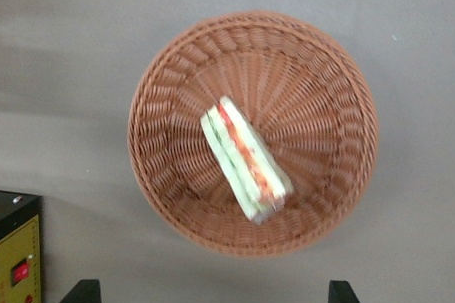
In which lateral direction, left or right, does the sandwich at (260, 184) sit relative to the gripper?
right
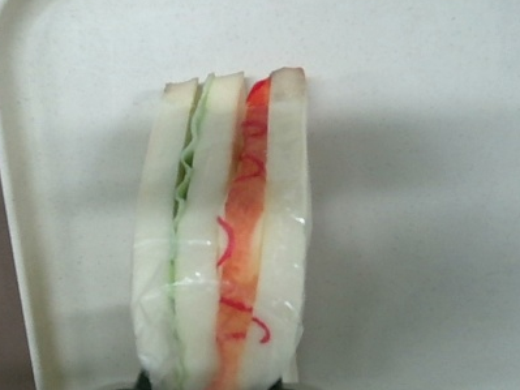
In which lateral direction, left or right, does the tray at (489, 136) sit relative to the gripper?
right
